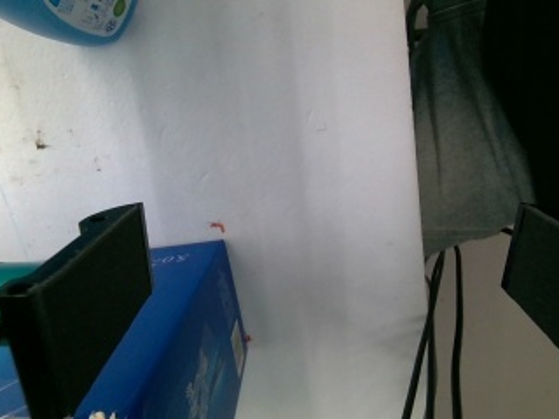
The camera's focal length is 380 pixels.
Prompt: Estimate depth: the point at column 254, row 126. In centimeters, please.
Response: 25.7

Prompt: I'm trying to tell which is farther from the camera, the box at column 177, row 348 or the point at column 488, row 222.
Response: point at column 488, row 222

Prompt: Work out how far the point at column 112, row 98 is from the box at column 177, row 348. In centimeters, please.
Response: 17.5

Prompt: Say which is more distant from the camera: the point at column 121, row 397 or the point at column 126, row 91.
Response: point at column 126, row 91

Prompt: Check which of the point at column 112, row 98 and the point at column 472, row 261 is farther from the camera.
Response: point at column 472, row 261

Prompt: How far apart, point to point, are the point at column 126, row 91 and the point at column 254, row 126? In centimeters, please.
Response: 8.8

